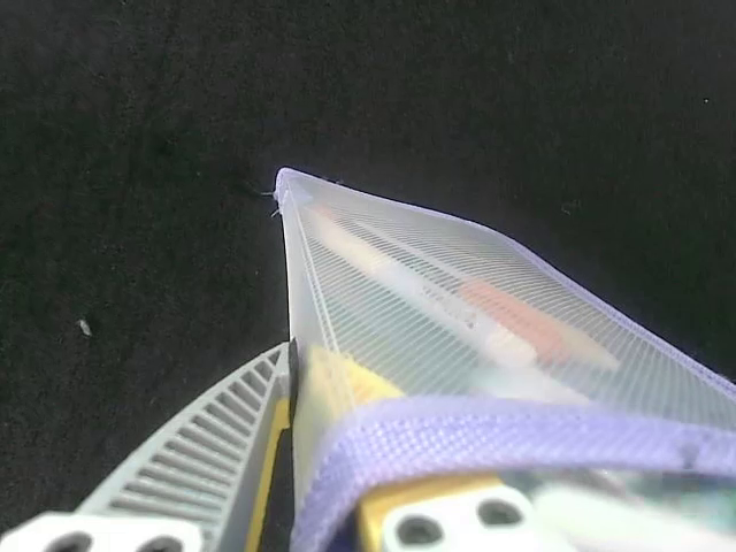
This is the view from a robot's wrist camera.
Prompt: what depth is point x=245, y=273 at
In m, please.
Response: Its depth is about 0.259 m.

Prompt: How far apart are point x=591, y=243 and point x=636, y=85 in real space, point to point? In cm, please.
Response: Best guess: 9.8 cm.

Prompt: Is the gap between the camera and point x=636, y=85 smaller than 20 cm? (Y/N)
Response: N

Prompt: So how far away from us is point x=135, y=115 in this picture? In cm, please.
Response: I'd estimate 25.6 cm.

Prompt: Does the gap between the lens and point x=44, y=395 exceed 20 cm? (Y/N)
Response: Y

